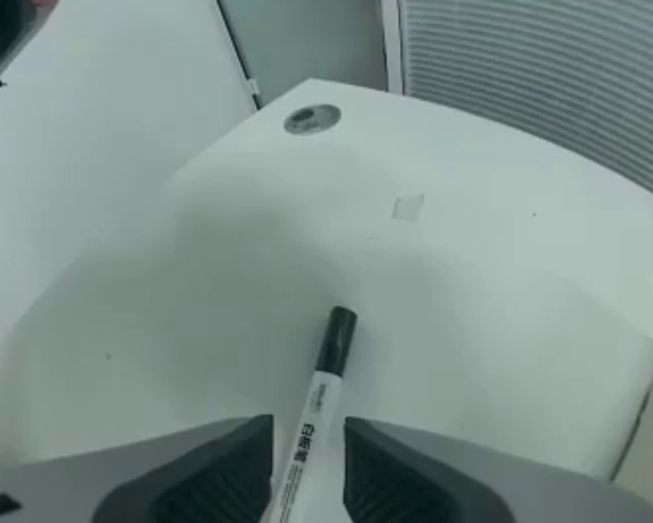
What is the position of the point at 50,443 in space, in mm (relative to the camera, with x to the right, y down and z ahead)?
(-232, 153, 167)

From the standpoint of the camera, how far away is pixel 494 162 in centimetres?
24.8

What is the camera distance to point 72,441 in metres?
0.167

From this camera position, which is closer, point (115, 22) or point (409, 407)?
point (409, 407)

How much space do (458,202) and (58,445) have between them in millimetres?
388

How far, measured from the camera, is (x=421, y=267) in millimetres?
203

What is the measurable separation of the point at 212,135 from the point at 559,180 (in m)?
1.666

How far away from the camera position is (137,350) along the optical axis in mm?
205

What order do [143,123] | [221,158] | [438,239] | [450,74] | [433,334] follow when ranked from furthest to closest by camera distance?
[143,123] > [450,74] > [221,158] > [438,239] > [433,334]

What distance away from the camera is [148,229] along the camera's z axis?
0.938 ft

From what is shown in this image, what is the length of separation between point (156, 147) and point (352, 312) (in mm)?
1566

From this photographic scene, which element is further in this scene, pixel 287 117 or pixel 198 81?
pixel 198 81

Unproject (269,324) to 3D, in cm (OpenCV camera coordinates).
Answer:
(-3.9, 4.4, 19.9)

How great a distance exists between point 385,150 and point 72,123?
142.9 centimetres

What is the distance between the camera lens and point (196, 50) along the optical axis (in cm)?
119.6

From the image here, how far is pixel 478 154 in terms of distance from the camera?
0.845 feet

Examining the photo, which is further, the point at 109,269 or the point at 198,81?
the point at 198,81

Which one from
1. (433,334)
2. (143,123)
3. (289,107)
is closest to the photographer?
(433,334)

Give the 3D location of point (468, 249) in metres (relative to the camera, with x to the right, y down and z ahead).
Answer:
(0.102, -0.009, 0.204)

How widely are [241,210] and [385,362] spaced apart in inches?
7.41

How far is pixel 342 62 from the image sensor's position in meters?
1.018

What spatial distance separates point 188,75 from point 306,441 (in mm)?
1633

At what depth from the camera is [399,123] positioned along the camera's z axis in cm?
30.5
